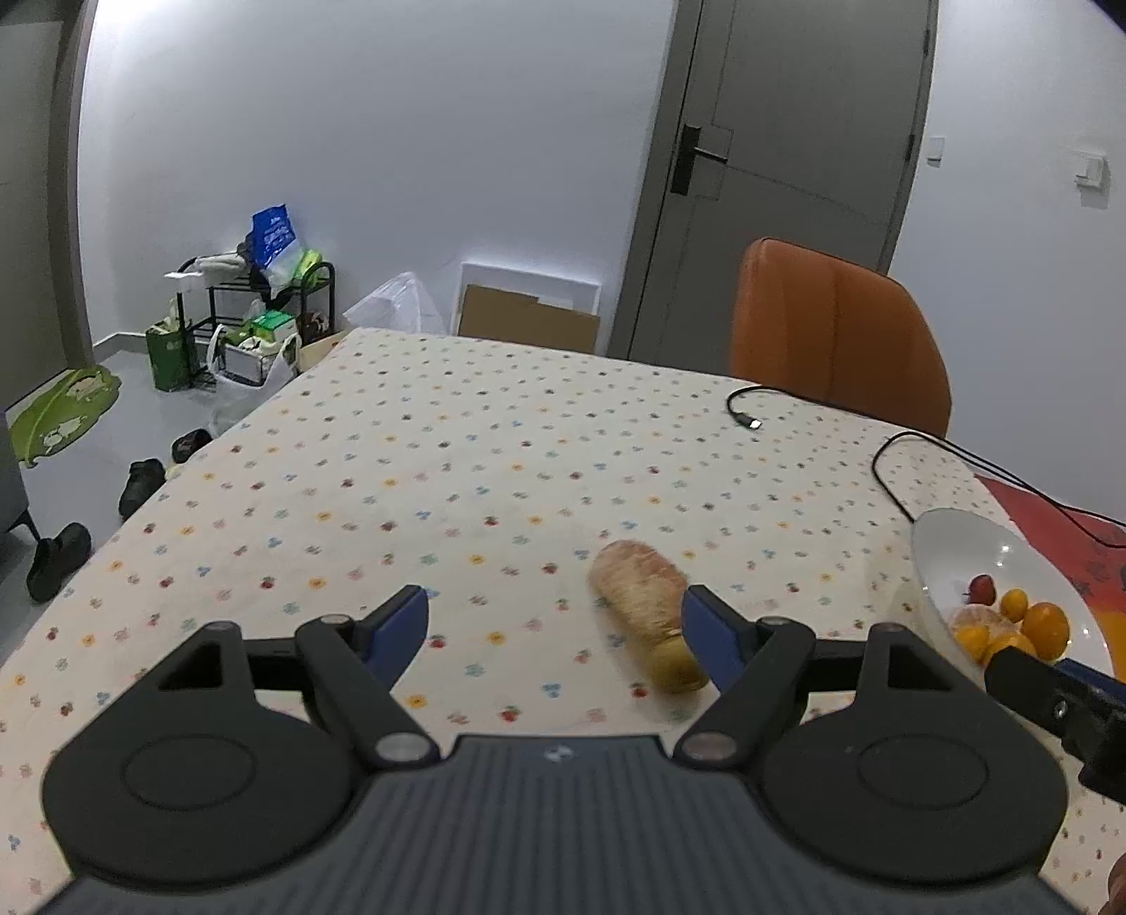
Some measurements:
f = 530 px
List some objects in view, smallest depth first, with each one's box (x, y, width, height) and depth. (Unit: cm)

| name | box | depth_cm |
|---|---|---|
| yellow-brown round fruit | [954, 624, 35, 40] | 21.0 |
| dark red fruit | [967, 574, 30, 32] | 25.8 |
| white bowl | [912, 508, 201, 177] | 29.2 |
| brown leather chair | [729, 239, 222, 197] | 61.0 |
| black shoe | [119, 458, 46, 63] | 114.9 |
| black shoe | [172, 429, 41, 35] | 134.3 |
| white plastic bag | [207, 324, 93, 113] | 140.4 |
| white plastic bag | [344, 272, 105, 62] | 146.2 |
| cardboard box | [298, 330, 51, 42] | 153.7 |
| black metal rack | [176, 258, 160, 126] | 156.9 |
| cardboard box | [457, 284, 142, 69] | 160.1 |

